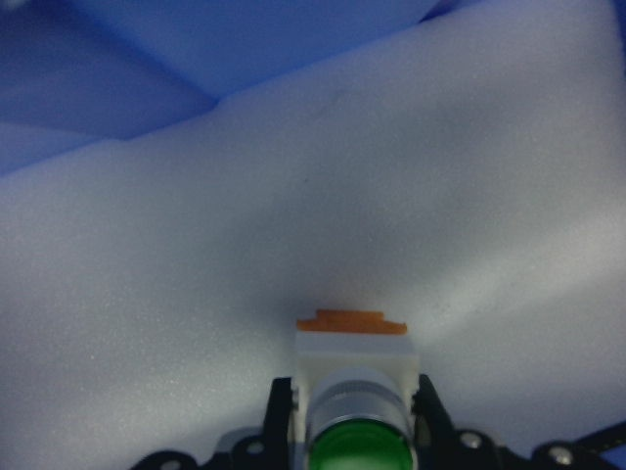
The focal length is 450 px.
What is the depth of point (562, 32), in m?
0.180
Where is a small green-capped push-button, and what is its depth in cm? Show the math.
Location: (355, 445)
Edge pixels: (313, 444), (407, 444)
Apparent size = 407 - 313 = 94 px
Physical size: about 2.5 cm
Depth = focal length * physical size / apparent size = 450 * 2.5 / 94 = 12.0 cm
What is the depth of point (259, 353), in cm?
19.6
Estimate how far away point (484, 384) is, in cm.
20.3
